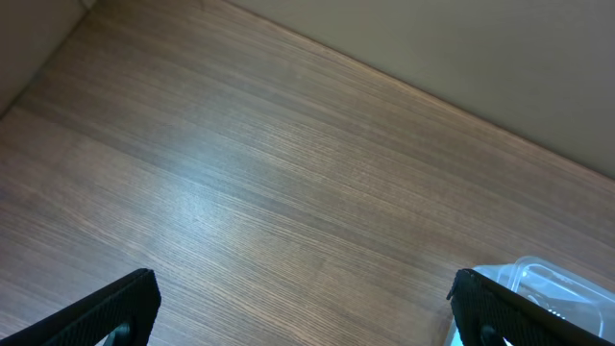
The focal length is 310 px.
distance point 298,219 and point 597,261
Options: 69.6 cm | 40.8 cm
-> 40.8 cm
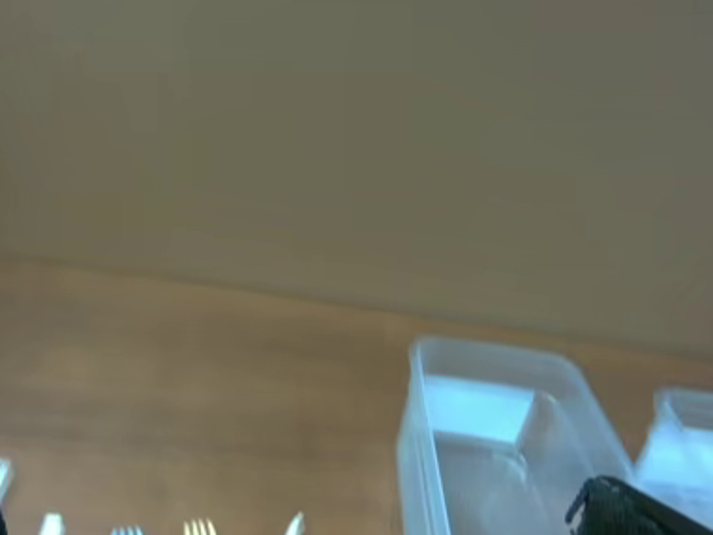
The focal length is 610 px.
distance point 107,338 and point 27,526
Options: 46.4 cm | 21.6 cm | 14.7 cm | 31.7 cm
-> 21.6 cm
